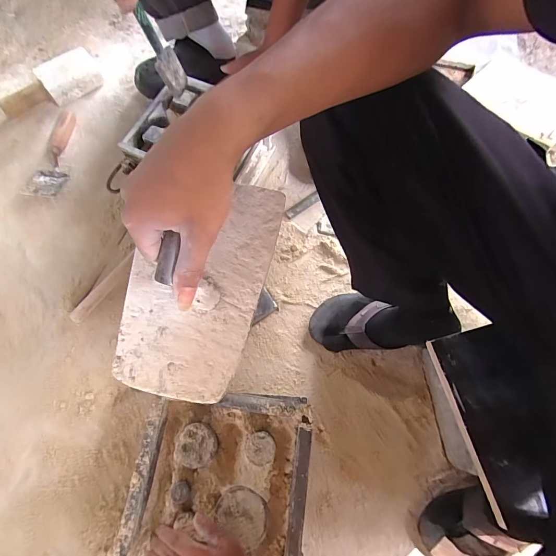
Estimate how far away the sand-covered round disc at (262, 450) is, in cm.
49.1
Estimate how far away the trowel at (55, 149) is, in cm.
78.4
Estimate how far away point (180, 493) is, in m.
0.466
